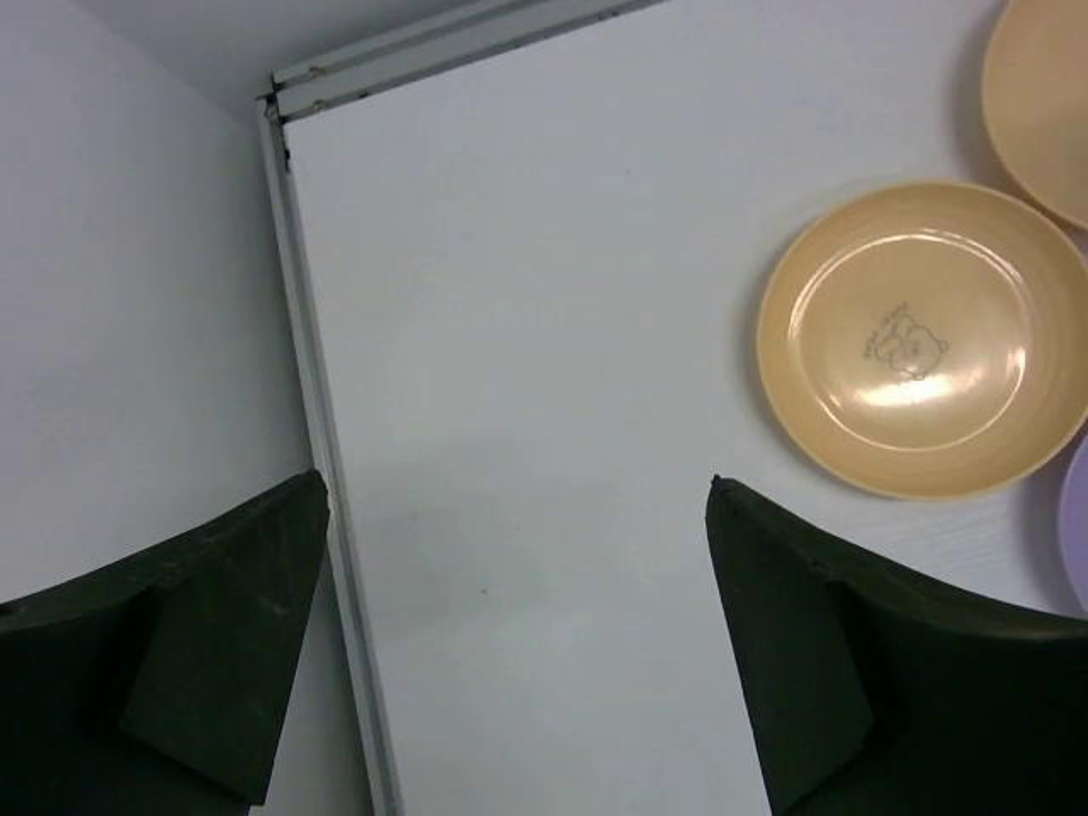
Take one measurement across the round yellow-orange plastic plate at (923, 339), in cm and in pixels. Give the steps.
Actual span: about 19.5 cm
Edges: (922, 184), (922, 497)
Apparent span = 497 - 184 = 313 px
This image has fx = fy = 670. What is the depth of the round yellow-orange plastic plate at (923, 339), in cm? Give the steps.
Distance = focal length * actual span / apparent span = 670 * 19.5 / 313 = 41.7 cm
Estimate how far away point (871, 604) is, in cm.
7.6
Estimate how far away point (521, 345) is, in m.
0.480
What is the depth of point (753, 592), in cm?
11.6
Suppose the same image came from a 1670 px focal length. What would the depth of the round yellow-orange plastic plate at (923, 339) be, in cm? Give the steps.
Distance = focal length * actual span / apparent span = 1670 * 19.5 / 313 = 104.0 cm
